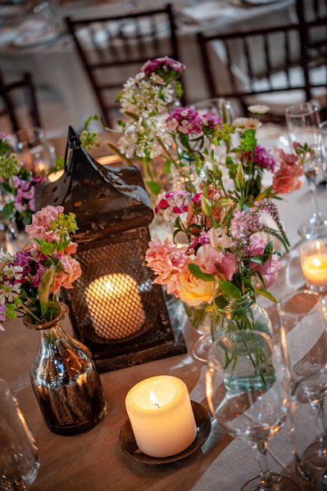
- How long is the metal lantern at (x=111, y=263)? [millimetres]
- The longest side of the metal lantern at (x=111, y=263) is approximately 268 millimetres.
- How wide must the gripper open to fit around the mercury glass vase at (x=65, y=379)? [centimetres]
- Width-wise, the mercury glass vase at (x=65, y=379) comes in at 6.6 centimetres.
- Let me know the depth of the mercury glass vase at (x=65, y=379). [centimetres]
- The z-distance from the camera to the mercury glass vase at (x=65, y=379) is 108.8 centimetres.
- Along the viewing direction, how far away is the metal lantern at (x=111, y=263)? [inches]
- The depth of the metal lantern at (x=111, y=263) is 45.9 inches.
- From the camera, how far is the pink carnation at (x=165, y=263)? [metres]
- From the lens, the pink carnation at (x=165, y=263) is about 1.050 metres away.
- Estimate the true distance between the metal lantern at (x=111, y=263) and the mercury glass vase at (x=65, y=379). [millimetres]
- Between the metal lantern at (x=111, y=263) and the mercury glass vase at (x=65, y=379), the distance is 147 millimetres.
